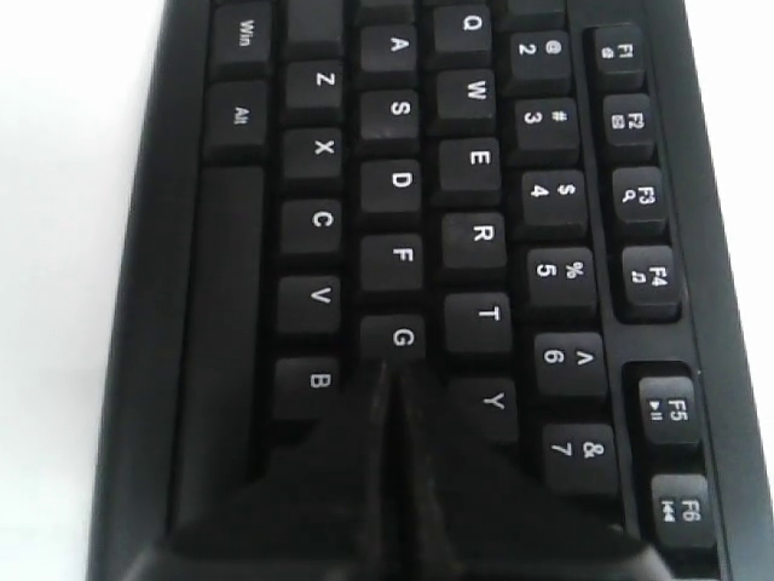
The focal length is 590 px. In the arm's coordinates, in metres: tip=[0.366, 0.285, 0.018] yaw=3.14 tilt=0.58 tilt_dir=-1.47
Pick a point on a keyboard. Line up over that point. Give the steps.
Keyboard: at (461, 187)
Spot straight below the gripper: (394, 431)
Gap right in the picture ≈ 0.015 m
Gap up in the picture ≈ 0.055 m
Picture right, in the arm's axes = (cos(yaw), sin(yaw)) = (cos(3.14), sin(3.14)) = (-1.000, 0.002)
Picture up, in the arm's axes = (-sin(yaw), cos(yaw)) = (-0.002, -1.000)
Move = gap right × picture right + gap up × picture up = 0.015 × (-1.000, 0.002) + 0.055 × (-0.002, -1.000) = (-0.015, -0.055) m
Target = tip + move = (0.366, 0.285) + (-0.015, -0.055) = (0.351, 0.230) m
Distance to move = √((-0.015)² + (-0.055)²) = 0.057 m
Lined up to begin with (within 0.02 m)? 0.057 ≥ 0.02, so no
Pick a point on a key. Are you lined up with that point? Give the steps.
Key: at (237, 105)
Spot straight below the gripper: (394, 431)
Gap right in the picture ≈ -0.041 m
Gap up in the picture ≈ 0.079 m
Picture right, in the arm's axes = (cos(yaw), sin(yaw)) = (cos(3.14), sin(3.14)) = (-1.000, 0.002)
Picture up, in the arm's axes = (-sin(yaw), cos(yaw)) = (-0.002, -1.000)
Move = gap right × picture right + gap up × picture up = -0.041 × (-1.000, 0.002) + 0.079 × (-0.002, -1.000) = (0.041, -0.079) m
Target = tip + move = (0.366, 0.285) + (0.041, -0.079) = (0.407, 0.206) m
Distance to move = √(0.041² + (-0.079)²) = 0.089 m
Lined up (within 0.02 m)? 0.089 ≥ 0.02, so no
